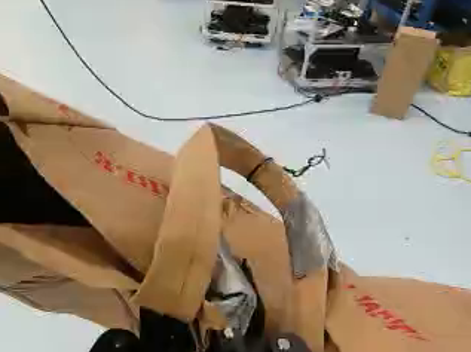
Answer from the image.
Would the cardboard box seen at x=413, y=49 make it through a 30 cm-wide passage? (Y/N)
Y
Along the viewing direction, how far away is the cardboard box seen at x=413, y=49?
74 in
